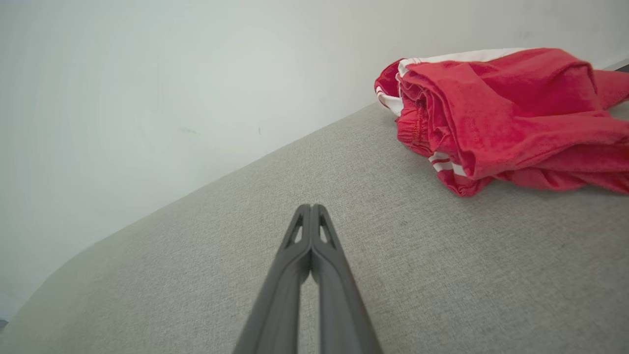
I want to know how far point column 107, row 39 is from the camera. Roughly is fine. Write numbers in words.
forty-nine centimetres

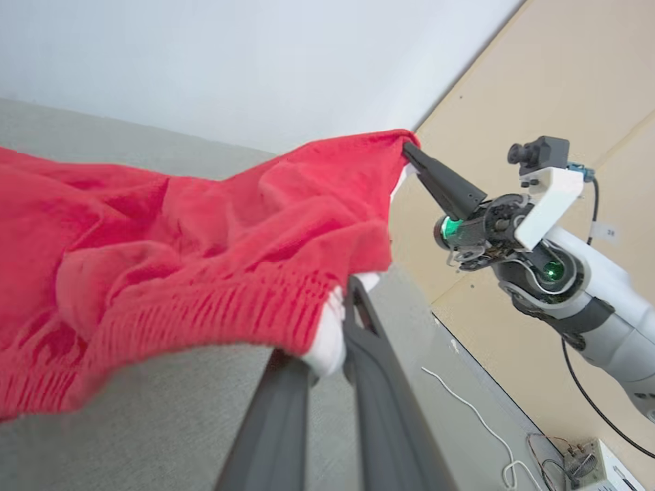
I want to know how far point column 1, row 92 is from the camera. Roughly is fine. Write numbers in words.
forty-four centimetres

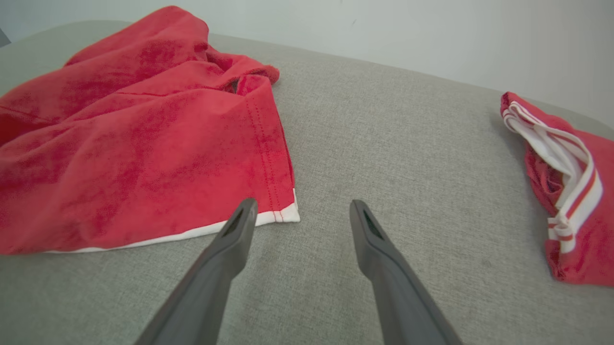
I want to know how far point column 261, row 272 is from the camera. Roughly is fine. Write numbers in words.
fifteen centimetres

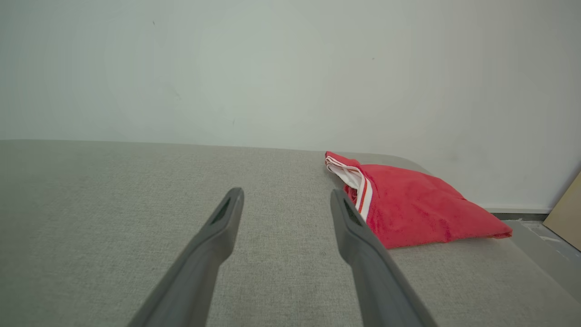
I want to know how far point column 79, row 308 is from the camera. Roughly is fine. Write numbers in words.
seventeen centimetres

